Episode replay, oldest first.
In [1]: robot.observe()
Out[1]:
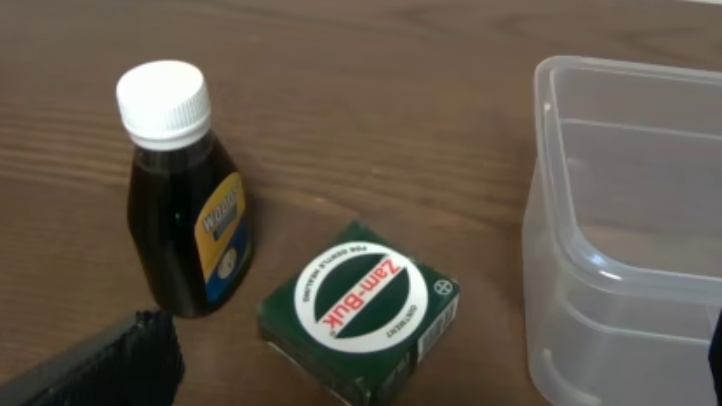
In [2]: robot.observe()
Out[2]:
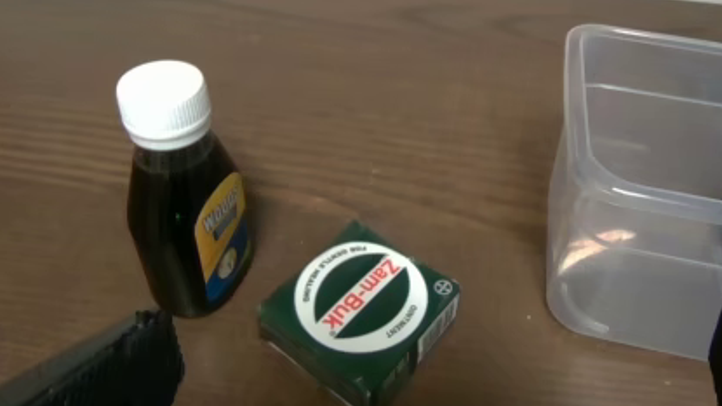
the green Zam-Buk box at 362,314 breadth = 0.064 m.
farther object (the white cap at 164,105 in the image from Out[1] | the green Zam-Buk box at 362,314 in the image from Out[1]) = The green Zam-Buk box.
